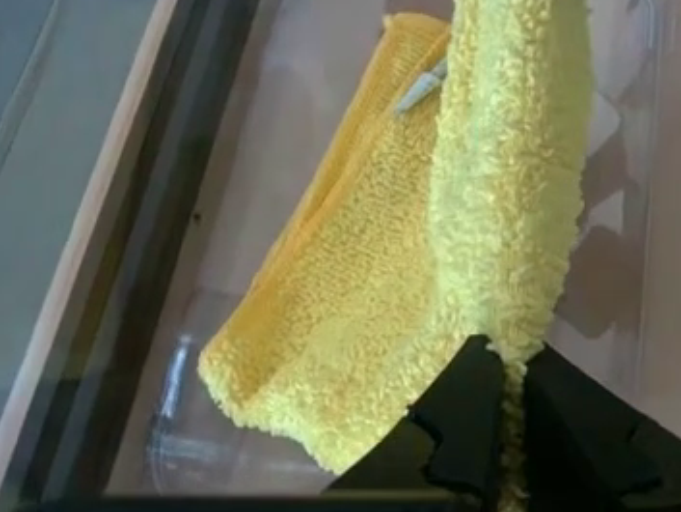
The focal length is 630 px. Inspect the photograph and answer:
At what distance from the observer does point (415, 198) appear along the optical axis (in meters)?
0.193

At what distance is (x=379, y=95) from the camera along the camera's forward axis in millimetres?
214

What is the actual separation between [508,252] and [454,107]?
0.046m

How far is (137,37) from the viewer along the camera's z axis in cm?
26.5

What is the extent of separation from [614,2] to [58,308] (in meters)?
0.223

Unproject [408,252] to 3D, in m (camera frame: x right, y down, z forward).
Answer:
(0.021, -0.001, 0.187)

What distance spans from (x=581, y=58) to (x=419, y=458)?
3.37 inches

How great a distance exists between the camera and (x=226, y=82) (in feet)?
0.800

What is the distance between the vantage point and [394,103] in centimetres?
21.0

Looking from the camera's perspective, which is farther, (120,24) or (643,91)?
(120,24)

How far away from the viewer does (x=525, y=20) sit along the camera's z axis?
11.1 cm

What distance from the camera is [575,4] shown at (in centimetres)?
11.5

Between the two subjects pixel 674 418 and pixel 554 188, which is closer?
pixel 554 188

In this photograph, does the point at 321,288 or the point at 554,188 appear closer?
the point at 554,188

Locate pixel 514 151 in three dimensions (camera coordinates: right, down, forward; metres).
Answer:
(0.031, -0.019, 0.107)

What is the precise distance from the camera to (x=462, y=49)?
13.8cm

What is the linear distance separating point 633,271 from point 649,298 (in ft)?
0.033
